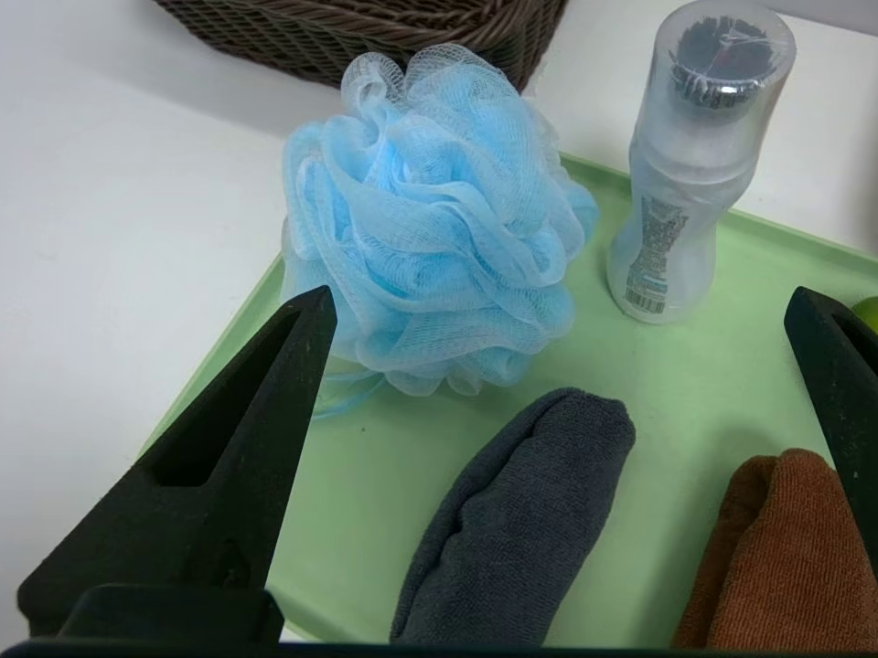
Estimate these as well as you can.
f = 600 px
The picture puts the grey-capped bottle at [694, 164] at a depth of 18.2cm.
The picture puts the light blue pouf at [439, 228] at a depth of 20.7cm.
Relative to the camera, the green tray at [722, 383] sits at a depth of 28.8cm.
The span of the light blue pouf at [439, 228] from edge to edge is 12.9cm.
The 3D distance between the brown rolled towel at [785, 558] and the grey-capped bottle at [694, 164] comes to 13.5cm.
